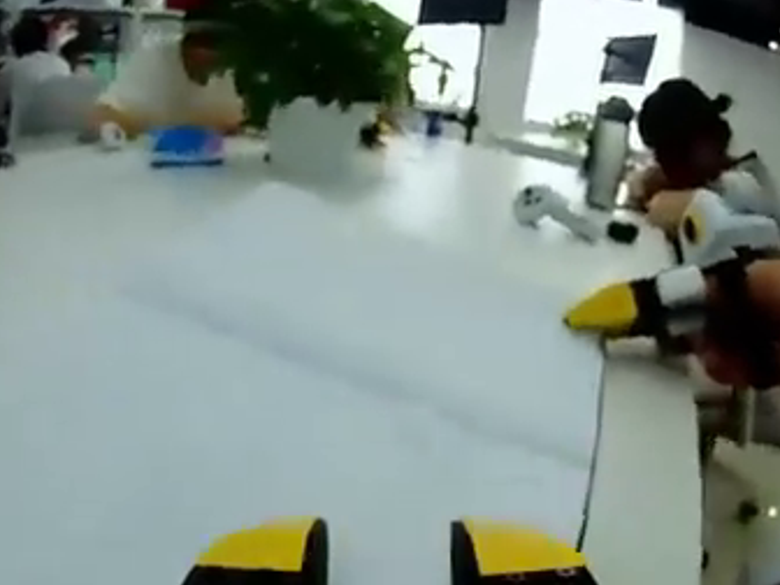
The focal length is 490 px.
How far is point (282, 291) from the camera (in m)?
0.331
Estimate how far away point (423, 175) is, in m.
0.914
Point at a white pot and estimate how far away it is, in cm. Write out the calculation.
Position in the image: (314, 138)
Edges: (267, 135), (360, 144)
Size in pixels = sqrt((360 - 267)^2 + (144 - 135)^2) = 93 px
Real size: about 14.7 cm
Distance from the camera = focal length * real size / size in pixels = 490 * 14.7 / 93 = 77.5 cm
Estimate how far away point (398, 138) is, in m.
1.575
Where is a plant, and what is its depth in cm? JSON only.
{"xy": [323, 45], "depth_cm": 59.1}
